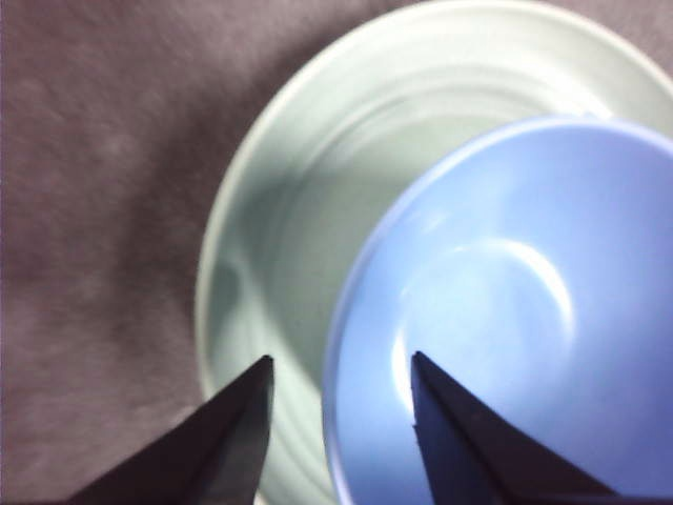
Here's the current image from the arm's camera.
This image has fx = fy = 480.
**Placing a thin print of this photo face up on a lightbox and looking down, which side would the blue bowl at 519,267 appear on: left or right?**
right

**If the image were cropped to keep only x < width / 2, would the part of the blue bowl at 519,267 be cut out?**
yes

